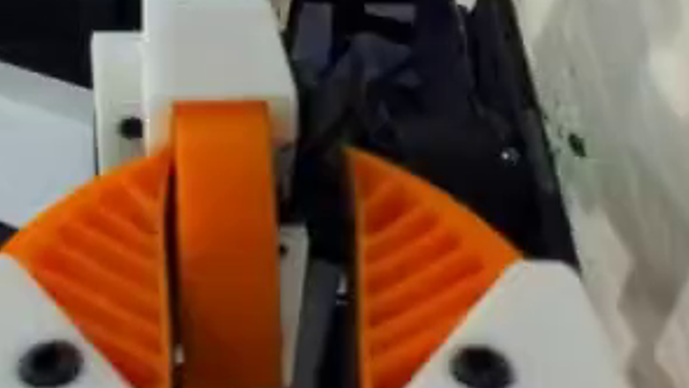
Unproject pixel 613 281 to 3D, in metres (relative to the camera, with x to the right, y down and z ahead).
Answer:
(0.104, 0.034, 0.350)

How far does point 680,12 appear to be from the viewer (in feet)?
0.98

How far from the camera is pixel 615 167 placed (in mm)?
346

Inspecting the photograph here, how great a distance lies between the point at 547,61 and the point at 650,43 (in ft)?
0.28

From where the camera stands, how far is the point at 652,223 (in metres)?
0.32

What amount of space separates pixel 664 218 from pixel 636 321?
0.04 metres

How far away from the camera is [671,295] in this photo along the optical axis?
313 millimetres

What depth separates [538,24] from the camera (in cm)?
40.9

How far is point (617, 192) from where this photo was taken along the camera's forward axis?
34.5cm

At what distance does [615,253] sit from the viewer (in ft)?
1.15

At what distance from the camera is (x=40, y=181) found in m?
0.27

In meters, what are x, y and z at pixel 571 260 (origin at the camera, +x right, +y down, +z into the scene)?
(0.094, 0.027, 0.375)

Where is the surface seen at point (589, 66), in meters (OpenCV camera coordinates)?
(0.100, -0.053, 0.362)

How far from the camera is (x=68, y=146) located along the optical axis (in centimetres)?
26.3
